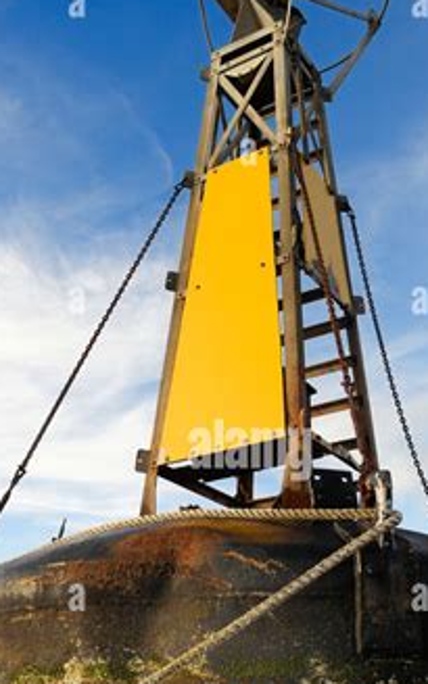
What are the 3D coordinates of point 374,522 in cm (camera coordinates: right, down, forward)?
(62, 69, 324)

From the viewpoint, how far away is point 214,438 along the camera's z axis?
16.6ft

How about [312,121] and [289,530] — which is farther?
[312,121]

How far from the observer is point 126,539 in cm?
343

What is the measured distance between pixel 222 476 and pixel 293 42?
10.2 feet

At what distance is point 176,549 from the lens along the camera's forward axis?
329cm

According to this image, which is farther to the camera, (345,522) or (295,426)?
(295,426)

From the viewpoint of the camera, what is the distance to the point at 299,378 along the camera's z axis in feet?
16.1

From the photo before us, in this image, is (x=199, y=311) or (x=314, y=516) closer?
(x=314, y=516)

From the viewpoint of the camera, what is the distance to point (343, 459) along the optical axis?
17.8 feet

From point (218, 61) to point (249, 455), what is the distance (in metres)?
3.14

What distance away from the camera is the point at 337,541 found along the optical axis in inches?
129

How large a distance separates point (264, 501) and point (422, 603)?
8.01 ft

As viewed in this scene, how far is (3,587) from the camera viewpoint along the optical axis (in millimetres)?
3551

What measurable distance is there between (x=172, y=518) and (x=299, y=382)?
5.21 feet

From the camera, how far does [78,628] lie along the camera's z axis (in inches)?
127

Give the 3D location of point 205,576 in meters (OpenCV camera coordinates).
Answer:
(-0.03, 0.89, 3.18)

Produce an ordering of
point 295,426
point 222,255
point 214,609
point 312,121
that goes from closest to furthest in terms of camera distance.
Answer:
point 214,609
point 295,426
point 222,255
point 312,121

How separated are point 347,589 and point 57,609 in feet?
3.76

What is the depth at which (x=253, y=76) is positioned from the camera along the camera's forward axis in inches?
260

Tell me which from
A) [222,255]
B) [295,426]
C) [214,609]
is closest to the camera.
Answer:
[214,609]

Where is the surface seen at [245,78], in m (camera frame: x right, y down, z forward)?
(0.24, -1.85, 6.63)

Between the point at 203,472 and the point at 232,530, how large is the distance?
7.13 ft
